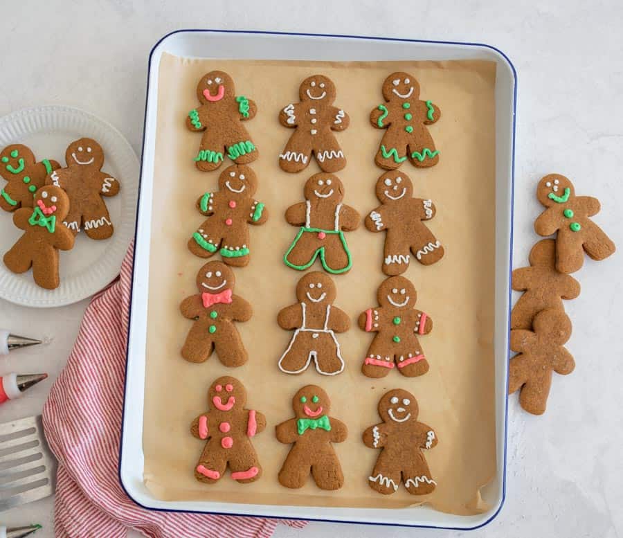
> Estimate how far from the lens the gingerbread cookie near 401,446 is. Give it in centimetres.
approximately 81.5cm
> Kindly provide the distance between the gingerbread cookie near 401,446 and the blue enamel rim near 511,264. Give it in centimetres.
approximately 17.4cm
> What's the depth of the blue enamel rim in this frame in centimetres?
approximately 81.3cm
> i need the depth for the parchment paper
Give it in centimetres.
approximately 84.1cm
> Find out if point 567,27 is farther than 200cm from the camera
Yes or no?
no
> Can you tell how far point 250,200 is from the camera in centimetres?
approximately 84.5cm
> What's the camera's distance to point 521,158 in centimetres?
approximately 87.5cm
> Report the point-to-point distance between point 588,222 and the parchment paper near 275,287. Give it in centimetres.
approximately 27.4cm
